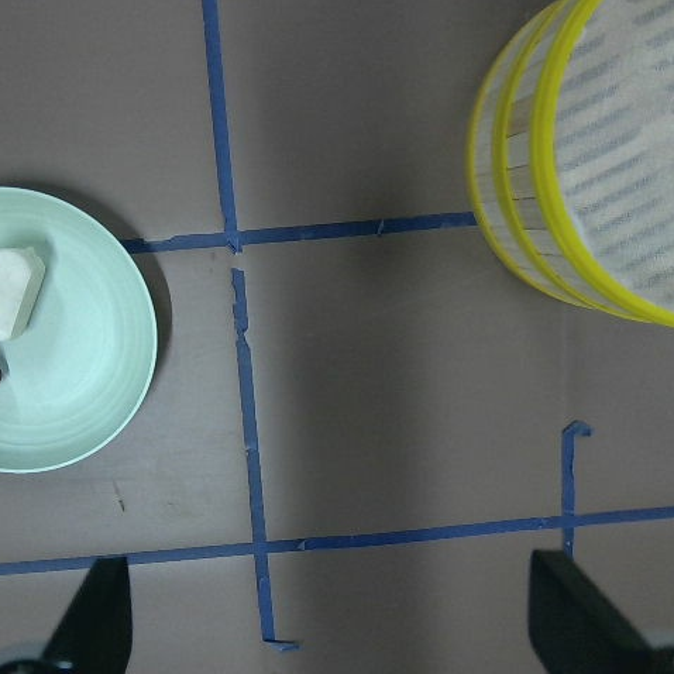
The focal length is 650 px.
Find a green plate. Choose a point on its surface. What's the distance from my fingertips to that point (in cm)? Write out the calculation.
Where the fingertips would meet: pixel (325, 572), depth ≈ 16.0 cm
Green plate: pixel (78, 370), depth ≈ 47.9 cm
Ahead = object depth − fingertip depth = 47.9 − 16.0 = 31.9 cm
Right of the fingertips ≈ -15.6 cm
Down from the fingertips ≈ -3.4 cm
Distance = √(ahead² + right² + down²) = √(31.9² + (-15.6)² + (-3.4)²) = 35.7 cm
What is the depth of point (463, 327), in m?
0.48
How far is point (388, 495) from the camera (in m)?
0.51
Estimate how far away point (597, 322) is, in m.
0.48
